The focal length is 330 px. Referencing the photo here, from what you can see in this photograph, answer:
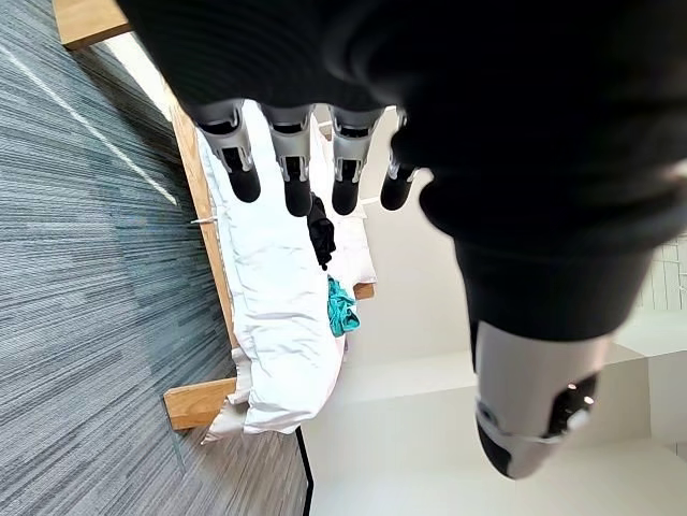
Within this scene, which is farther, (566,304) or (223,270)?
(223,270)

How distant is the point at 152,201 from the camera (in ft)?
4.119

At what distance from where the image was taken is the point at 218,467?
51.26 inches

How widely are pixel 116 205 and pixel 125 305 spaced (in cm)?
32.2

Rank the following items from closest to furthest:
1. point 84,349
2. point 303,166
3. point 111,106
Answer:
point 303,166, point 84,349, point 111,106

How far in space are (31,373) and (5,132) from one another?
1.803 feet

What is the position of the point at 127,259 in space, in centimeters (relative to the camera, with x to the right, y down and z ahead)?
(-69.9, -5.4, 105.3)

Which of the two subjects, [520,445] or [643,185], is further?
[520,445]

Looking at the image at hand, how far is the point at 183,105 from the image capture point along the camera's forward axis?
0.319 ft

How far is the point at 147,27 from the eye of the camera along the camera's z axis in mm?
71

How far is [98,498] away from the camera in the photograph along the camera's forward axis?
0.775 m

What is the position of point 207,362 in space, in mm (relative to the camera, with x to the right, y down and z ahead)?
(-586, 352, 1377)

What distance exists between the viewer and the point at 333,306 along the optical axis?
3.672ft

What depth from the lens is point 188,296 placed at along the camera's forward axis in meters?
1.346

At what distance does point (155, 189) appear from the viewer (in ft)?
4.227

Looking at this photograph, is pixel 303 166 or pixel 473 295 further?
pixel 303 166

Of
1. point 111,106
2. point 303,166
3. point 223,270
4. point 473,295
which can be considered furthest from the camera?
point 111,106

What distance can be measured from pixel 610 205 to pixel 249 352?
106.0cm

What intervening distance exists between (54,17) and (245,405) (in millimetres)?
1305

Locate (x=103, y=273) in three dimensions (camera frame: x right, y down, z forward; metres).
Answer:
(-0.695, -0.009, 0.947)

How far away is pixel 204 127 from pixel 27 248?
0.920 meters

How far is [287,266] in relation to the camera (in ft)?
3.304

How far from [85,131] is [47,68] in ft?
0.567
